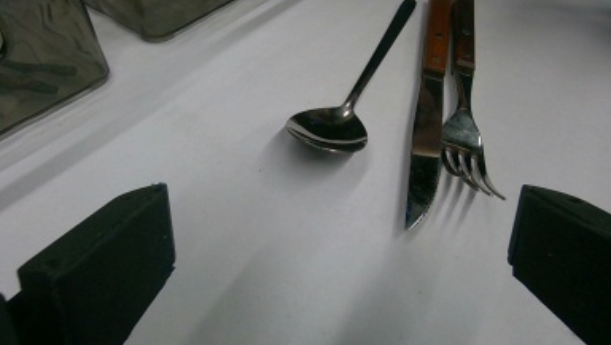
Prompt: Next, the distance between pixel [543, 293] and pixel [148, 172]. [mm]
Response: approx. 141 mm

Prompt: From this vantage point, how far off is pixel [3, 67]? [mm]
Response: approx. 133 mm

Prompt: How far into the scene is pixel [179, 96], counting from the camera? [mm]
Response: approx. 174 mm

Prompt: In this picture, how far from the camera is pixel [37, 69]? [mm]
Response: approx. 143 mm

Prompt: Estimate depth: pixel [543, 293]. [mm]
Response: approx. 72 mm

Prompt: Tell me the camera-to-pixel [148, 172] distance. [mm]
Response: approx. 147 mm

